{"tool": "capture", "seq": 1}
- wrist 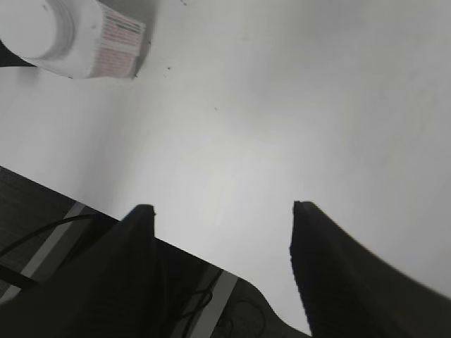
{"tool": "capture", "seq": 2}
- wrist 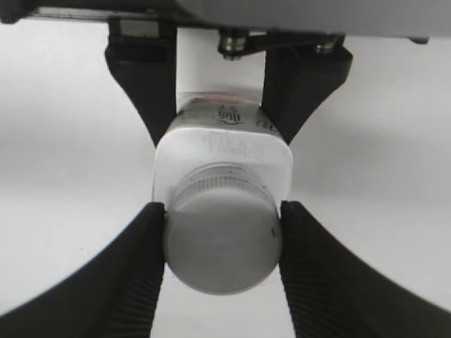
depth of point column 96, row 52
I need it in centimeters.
20.8
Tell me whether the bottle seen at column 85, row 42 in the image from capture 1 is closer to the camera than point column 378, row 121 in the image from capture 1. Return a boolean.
True
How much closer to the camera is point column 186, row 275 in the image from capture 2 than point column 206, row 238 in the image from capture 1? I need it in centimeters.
24.0
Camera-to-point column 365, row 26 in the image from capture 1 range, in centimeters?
28.9
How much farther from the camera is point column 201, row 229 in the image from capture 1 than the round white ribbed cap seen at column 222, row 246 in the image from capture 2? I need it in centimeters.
24.0
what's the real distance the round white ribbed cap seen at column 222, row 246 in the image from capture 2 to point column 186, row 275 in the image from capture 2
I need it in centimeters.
1.5
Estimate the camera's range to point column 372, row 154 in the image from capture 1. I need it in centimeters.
31.0
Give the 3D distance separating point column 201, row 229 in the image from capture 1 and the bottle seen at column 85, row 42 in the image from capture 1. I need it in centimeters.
20.4
